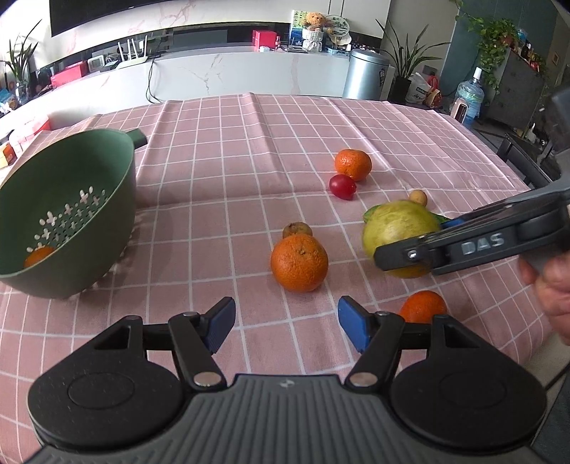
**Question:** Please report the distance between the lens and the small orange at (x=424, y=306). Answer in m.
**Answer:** 0.183 meters.

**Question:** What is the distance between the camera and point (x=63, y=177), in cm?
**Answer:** Point (x=63, y=177) sits about 23.6 centimeters away.

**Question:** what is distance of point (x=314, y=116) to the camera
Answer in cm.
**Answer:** 45.6 centimeters.

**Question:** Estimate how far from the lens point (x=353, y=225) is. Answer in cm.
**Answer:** I'd estimate 28.0 centimeters.

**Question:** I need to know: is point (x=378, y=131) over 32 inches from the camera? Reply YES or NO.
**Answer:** NO

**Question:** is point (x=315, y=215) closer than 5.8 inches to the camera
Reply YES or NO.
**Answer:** NO

